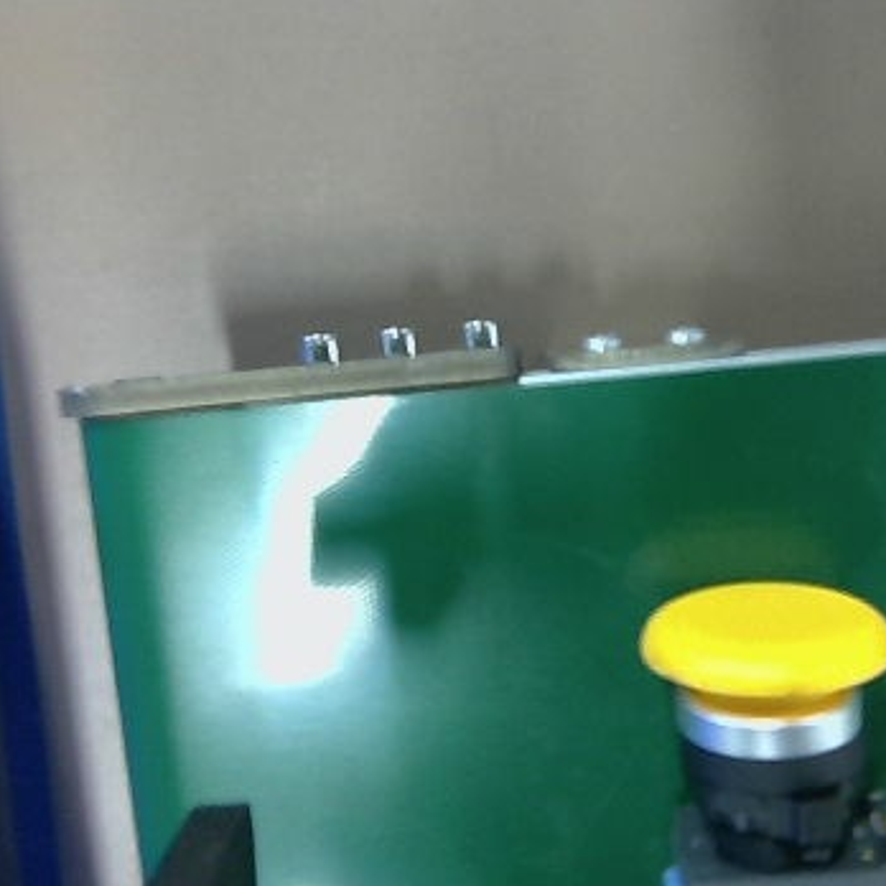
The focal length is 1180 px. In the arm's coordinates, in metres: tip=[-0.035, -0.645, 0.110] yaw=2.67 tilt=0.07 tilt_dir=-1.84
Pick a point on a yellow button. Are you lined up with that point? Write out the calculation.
Yellow button: pixel (762, 647)
Going straight down, the gripper lands at: (610, 716)
Error right in the picture ≈ 0.025 m
Error up in the picture ≈ 0.014 m
Picture right, in the arm's axes = (cos(yaw), sin(yaw)) = (cos(2.67), sin(2.67)) = (-0.891, 0.454)
Picture up, in the arm's axes = (-sin(yaw), cos(yaw)) = (-0.454, -0.891)
Move = error right × picture right + error up × picture up = 0.025 × (-0.891, 0.454) + 0.014 × (-0.454, -0.891) = (-0.029, -0.001) m
Target = tip + move = (-0.035, -0.645) + (-0.029, -0.001) = (-0.064, -0.646) m
Distance to move = √((-0.029)² + (-0.001)²) = 0.029 m
Lined up (within 0.02 m)? 0.029 ≥ 0.02, so no
